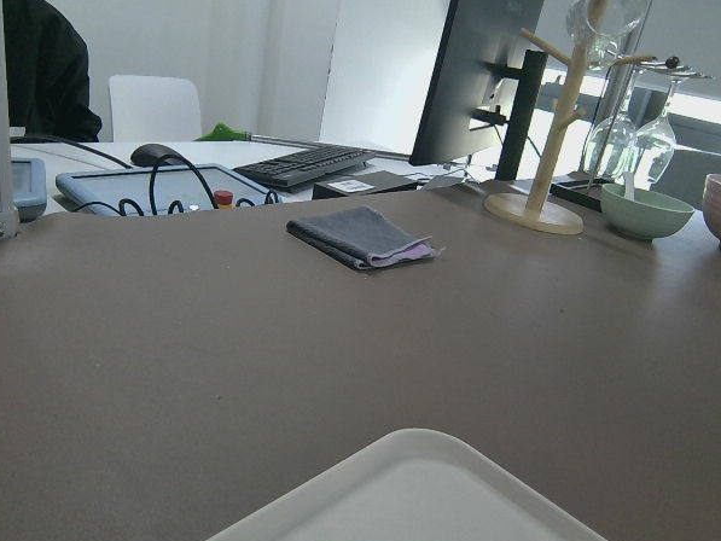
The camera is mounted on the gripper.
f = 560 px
Which is closest to the camera between point (281, 482) and point (577, 87)?
point (281, 482)
Compared to point (269, 208), how much farther from the lens is point (495, 184) (centimeters)?
33.8 centimetres
For this image, determine the depth of point (443, 252). In centimeters, please.
63.9 centimetres
Estimate the real-world distance between point (577, 87) and point (281, 482). In centimeters, please.
69.3 centimetres
Can you see whether point (17, 417) or point (563, 232) is farther from the camera?
point (563, 232)
